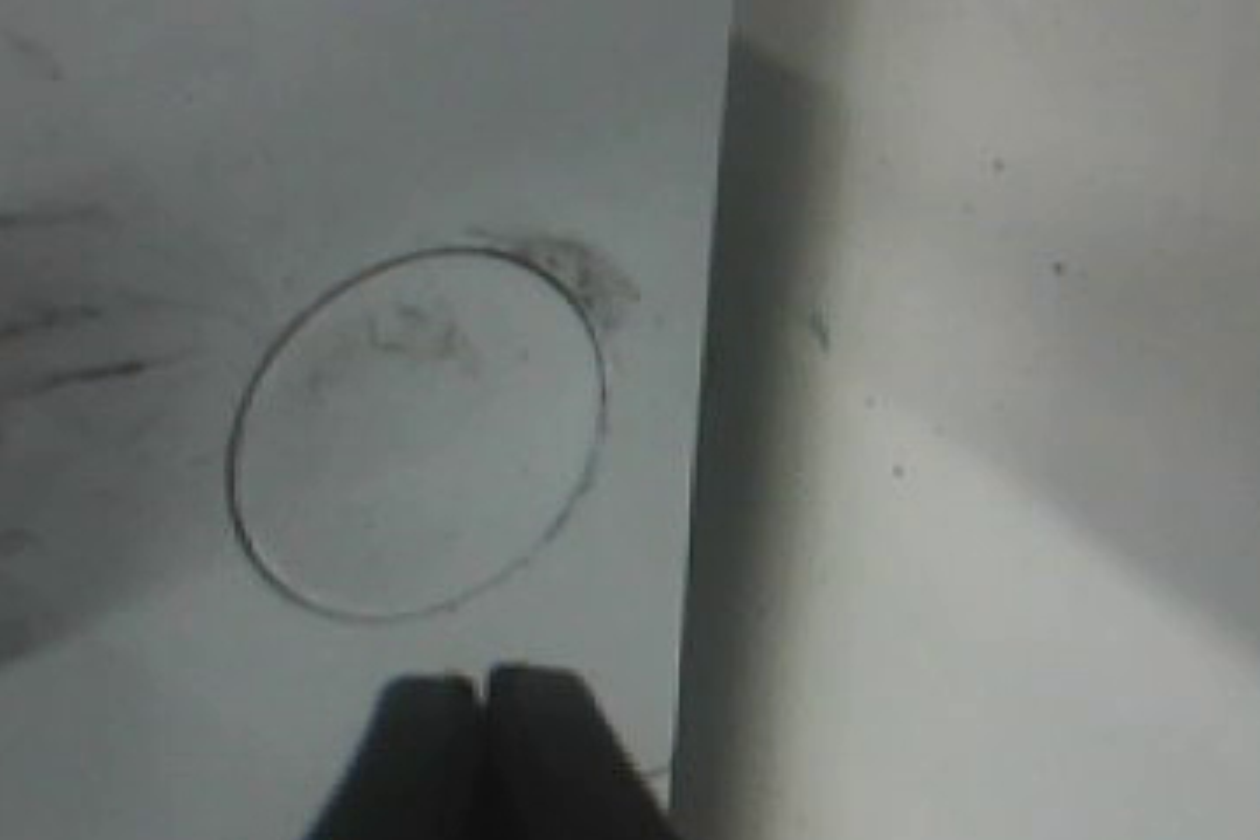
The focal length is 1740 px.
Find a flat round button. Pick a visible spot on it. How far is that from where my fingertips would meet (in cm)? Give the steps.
Where the fingertips would meet: at (475, 804), depth ≈ 12.0 cm
Flat round button: at (421, 435), depth ≈ 14.9 cm
Forward = object depth − fingertip depth = 14.9 − 12.0 = 2.9 cm
Right of the fingertips ≈ -0.5 cm
Down from the fingertips ≈ -2.4 cm
Straight-line distance = √(forward² + right² + down²) = √(2.9² + (-0.5)² + (-2.4)²) = 3.8 cm
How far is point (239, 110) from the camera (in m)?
0.13
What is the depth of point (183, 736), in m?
0.15
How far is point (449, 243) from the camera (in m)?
0.14
